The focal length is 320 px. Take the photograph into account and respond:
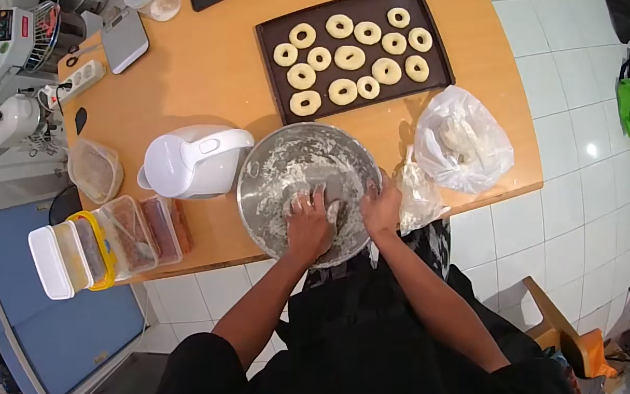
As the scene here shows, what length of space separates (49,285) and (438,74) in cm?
91.4

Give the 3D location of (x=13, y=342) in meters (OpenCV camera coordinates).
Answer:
(-1.099, 0.554, 0.681)

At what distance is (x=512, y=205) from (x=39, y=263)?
169.8 cm

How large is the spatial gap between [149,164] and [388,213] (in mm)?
407

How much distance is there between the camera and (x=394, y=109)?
2.044ft

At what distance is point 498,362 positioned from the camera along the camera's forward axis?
11.63 inches

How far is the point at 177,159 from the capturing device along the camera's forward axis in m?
0.48

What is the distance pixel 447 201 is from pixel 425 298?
277mm

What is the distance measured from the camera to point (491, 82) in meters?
0.57

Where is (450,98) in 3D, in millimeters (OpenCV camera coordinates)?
(278, -197, 585)

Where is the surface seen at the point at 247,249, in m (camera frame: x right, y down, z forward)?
(-0.157, 0.124, 0.730)

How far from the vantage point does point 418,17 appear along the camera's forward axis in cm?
57.4

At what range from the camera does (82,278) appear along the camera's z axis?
20.76 inches

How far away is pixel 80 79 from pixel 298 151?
650 mm

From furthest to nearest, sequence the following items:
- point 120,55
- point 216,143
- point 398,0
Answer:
point 120,55
point 398,0
point 216,143

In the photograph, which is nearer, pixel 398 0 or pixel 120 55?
pixel 398 0

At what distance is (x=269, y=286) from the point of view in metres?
0.50

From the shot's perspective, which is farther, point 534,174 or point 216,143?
point 534,174

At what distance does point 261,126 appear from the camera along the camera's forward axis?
26.05 inches

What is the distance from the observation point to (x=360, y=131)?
63.6 centimetres

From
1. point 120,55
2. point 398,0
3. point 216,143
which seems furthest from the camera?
point 120,55

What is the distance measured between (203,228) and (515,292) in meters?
1.48
